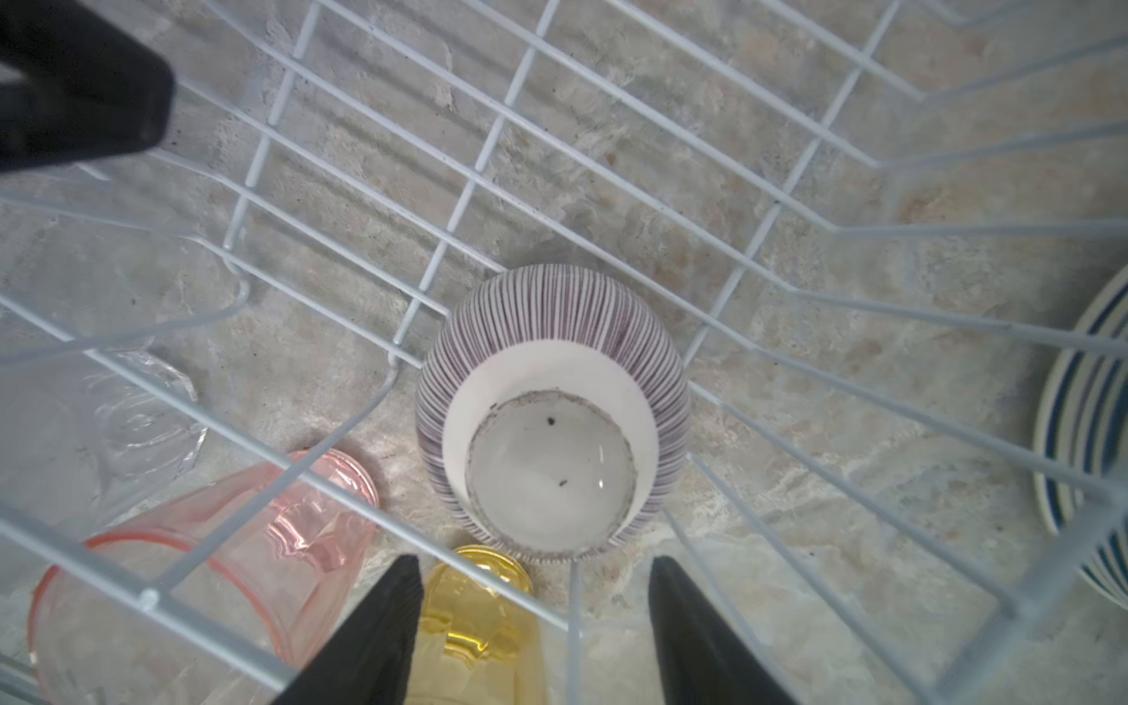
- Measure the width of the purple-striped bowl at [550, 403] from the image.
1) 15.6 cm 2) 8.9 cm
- 2)
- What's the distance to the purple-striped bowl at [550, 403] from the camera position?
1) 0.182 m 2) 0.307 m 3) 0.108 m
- 3)
